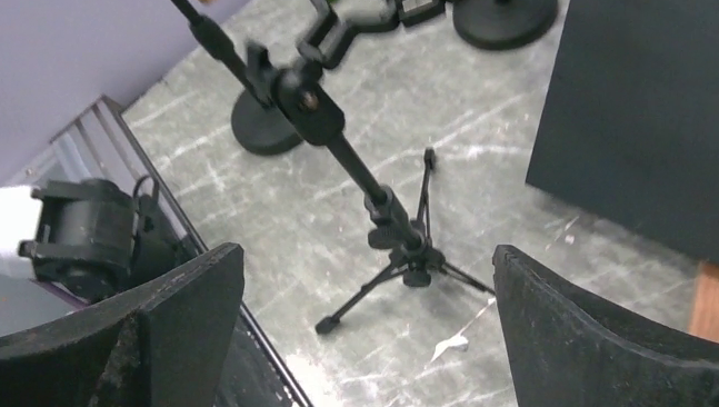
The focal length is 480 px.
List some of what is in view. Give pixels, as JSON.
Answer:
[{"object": "tripod", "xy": [399, 250]}]

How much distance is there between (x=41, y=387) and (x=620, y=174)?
0.355 m

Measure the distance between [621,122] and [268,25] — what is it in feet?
1.522

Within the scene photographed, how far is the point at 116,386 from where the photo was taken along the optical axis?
0.083m

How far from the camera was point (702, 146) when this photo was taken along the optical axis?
0.287 metres

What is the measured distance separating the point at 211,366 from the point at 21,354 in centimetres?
6.3

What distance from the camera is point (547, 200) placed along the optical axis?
416 mm

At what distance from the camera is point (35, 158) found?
66.4 centimetres

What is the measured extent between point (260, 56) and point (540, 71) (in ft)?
1.166

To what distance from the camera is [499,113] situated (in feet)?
1.525

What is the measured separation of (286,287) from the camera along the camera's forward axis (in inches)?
18.45

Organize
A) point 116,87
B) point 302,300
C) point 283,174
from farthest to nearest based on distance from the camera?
1. point 116,87
2. point 283,174
3. point 302,300

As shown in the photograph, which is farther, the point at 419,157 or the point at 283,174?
the point at 283,174

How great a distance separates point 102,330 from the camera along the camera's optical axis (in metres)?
0.082

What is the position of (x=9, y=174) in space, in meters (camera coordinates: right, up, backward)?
(-0.470, 0.040, -0.666)

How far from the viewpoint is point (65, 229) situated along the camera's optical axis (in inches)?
15.42

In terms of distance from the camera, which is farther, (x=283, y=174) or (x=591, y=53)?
(x=283, y=174)

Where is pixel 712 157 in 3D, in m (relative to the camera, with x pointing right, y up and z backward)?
(0.220, 0.029, -0.286)
